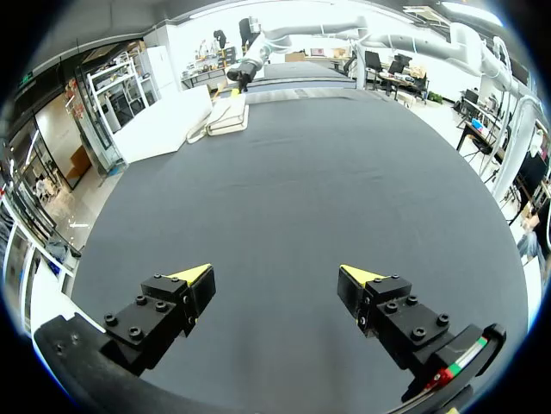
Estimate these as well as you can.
(1) What is the depth value of the spot at pixel [142, 94]?
[A] 52.7 cm
[B] 24.8 cm
[C] 236.9 cm
[D] 111.7 cm
Solution: C
(2) depth from camera for the spot at pixel [314, 356]
[A] 32.8 cm
[B] 16.8 cm
Solution: B
(3) For the log: distance between the spot at pixel [142, 94] and the spot at pixel [301, 288]?
[A] 411.2 cm
[B] 826.8 cm
[C] 204.5 cm
Solution: A
(4) what depth is the spot at pixel [308, 355] at
[A] 31.0 cm
[B] 17.0 cm
Solution: B
(5) whats closer to the camera the spot at pixel [200, 140] or the spot at pixel [301, 288]
[A] the spot at pixel [301, 288]
[B] the spot at pixel [200, 140]
Solution: A
(6) in the picture how much farther away the spot at pixel [369, 79] is than the spot at pixel [214, 313]
[A] 676.6 cm
[B] 396.6 cm
[C] 232.5 cm
Solution: C
(7) Distance from the spot at pixel [369, 79] to the spot at pixel [200, 140]?
[A] 215.1 cm
[B] 128.2 cm
[C] 76.4 cm
[D] 360.9 cm
Solution: D
